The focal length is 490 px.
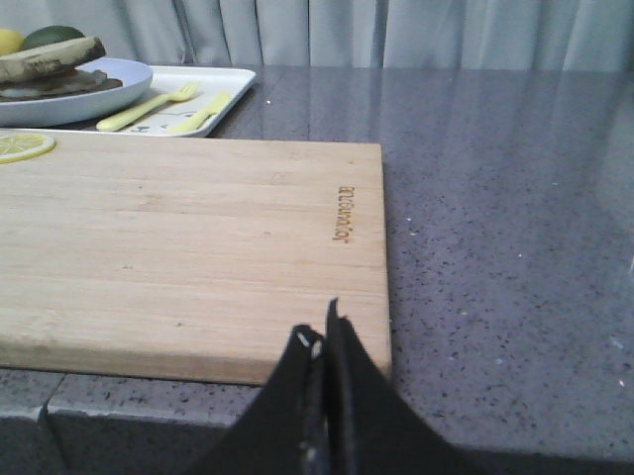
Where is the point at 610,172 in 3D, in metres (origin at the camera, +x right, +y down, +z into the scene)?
(0.231, -0.042, 0.383)

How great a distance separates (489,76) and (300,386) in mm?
682

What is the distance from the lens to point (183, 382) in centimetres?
19.5

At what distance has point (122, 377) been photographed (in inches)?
7.83

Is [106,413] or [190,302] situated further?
[190,302]

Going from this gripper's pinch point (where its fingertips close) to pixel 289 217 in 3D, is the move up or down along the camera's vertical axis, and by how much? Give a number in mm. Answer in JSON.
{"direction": "up", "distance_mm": 37}

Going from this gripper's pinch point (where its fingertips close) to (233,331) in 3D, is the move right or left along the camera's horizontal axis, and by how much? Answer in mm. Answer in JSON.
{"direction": "left", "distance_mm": 36}

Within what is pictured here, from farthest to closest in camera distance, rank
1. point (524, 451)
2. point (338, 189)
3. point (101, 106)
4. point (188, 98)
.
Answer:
point (188, 98) > point (101, 106) > point (338, 189) > point (524, 451)

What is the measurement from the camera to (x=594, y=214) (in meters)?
0.323

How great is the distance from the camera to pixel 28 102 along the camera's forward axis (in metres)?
0.414

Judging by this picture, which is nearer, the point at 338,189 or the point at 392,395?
the point at 392,395

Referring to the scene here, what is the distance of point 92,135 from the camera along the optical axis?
0.405 metres

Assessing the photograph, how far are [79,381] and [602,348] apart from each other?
0.220 metres

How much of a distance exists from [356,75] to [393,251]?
0.457m

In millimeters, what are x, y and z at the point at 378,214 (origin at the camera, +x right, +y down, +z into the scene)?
(38, -7, 286)

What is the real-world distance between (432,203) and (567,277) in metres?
0.102

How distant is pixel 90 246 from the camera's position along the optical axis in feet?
0.842

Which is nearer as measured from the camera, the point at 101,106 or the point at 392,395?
the point at 392,395

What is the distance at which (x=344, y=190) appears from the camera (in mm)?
314

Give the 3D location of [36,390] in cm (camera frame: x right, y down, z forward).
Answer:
(-11.0, 6.5, 19.5)

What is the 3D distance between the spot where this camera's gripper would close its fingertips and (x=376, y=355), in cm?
7.7

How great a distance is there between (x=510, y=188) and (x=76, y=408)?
305 mm

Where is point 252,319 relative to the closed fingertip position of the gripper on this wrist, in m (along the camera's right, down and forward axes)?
(-0.029, 0.007, 0.090)

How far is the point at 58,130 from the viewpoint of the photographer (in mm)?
458

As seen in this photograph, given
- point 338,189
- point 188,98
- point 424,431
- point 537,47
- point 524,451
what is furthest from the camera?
point 537,47

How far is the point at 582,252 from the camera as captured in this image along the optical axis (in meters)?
0.281

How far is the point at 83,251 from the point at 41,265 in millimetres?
20
